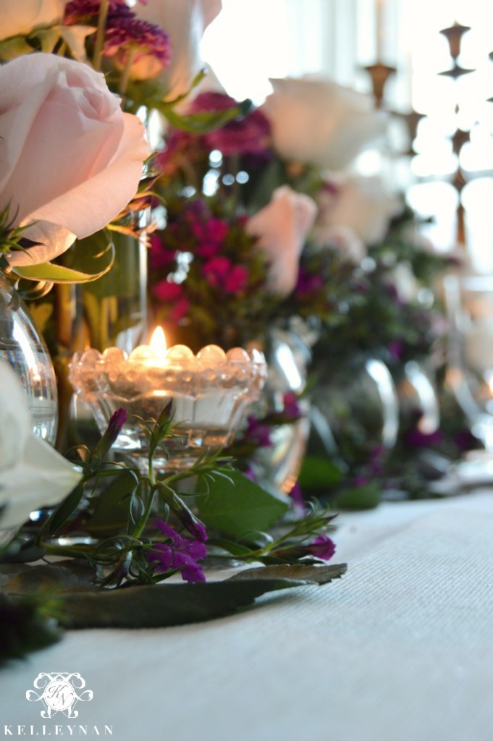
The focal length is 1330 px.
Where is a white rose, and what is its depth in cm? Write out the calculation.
Location: (321, 121)
Edges: (260, 106), (380, 134)
Size in the image = sqrt((380 - 260)^2 + (134 - 106)^2) = 123 px
Physical size ≈ 7.8 cm
Depth = focal length * physical size / size in the image = 1330 * 7.8 / 123 = 84.3 cm
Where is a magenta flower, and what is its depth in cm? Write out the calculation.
Location: (235, 129)
Edges: (194, 100), (267, 150)
Size in the image = sqrt((267 - 194)^2 + (150 - 100)^2) = 88 px
Physical size ≈ 4.9 cm
Depth = focal length * physical size / size in the image = 1330 * 4.9 / 88 = 74.1 cm
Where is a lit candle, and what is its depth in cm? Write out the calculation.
Location: (177, 381)
Edges: (72, 384), (258, 396)
Size in the image = sqrt((258 - 72)^2 + (396 - 384)^2) = 186 px
Physical size ≈ 7.2 cm
Depth = focal length * physical size / size in the image = 1330 * 7.2 / 186 = 51.5 cm
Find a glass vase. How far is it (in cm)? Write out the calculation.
Location: (274, 404)
Edges: (278, 490), (287, 330)
Size in the image = sqrt((287 - 278)^2 + (490 - 330)^2) = 160 px
Physical size ≈ 8.3 cm
Depth = focal length * physical size / size in the image = 1330 * 8.3 / 160 = 69.0 cm
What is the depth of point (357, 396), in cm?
86.2
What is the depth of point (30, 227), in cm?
46.8
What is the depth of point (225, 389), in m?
0.520
